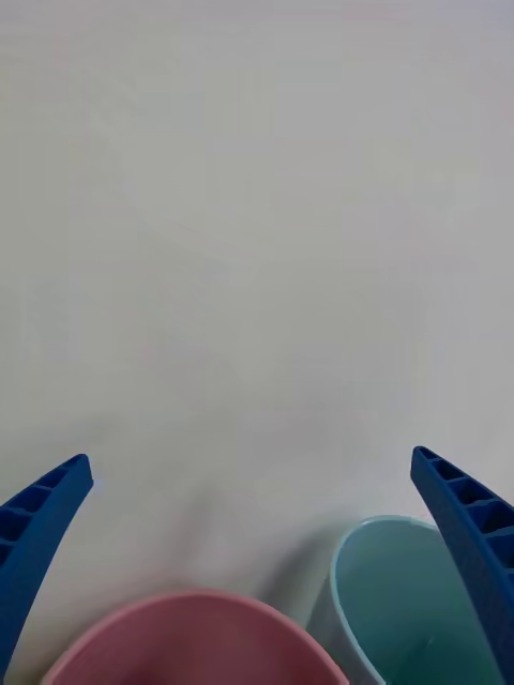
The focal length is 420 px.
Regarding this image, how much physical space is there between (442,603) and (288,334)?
28.1 cm

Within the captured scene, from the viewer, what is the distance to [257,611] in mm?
243

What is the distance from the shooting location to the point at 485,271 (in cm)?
30.2

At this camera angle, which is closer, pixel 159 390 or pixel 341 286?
pixel 159 390

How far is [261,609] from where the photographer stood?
243mm

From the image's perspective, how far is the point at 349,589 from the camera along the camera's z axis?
341 millimetres

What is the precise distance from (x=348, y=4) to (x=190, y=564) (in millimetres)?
311

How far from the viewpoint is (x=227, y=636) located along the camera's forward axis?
0.246 m

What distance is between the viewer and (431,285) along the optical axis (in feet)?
0.903

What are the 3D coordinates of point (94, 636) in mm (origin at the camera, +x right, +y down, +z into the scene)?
(-81, 148, 211)

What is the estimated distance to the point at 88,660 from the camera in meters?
0.211

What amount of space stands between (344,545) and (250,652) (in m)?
0.097

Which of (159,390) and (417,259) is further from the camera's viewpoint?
(417,259)

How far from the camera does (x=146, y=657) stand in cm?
24.1

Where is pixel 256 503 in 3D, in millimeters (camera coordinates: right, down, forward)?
(1, 104, 274)

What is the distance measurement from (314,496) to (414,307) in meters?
0.151

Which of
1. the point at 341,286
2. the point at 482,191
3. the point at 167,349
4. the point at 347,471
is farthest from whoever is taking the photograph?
the point at 347,471

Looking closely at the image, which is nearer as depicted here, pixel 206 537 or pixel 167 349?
pixel 167 349

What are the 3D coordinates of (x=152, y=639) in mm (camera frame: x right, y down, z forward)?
(-59, 169, 238)

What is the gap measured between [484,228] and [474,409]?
183 mm

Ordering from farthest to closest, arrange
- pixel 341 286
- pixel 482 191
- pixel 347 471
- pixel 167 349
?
pixel 347 471 → pixel 482 191 → pixel 341 286 → pixel 167 349

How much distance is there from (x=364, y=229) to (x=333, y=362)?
78 millimetres

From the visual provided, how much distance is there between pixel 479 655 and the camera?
0.317 m
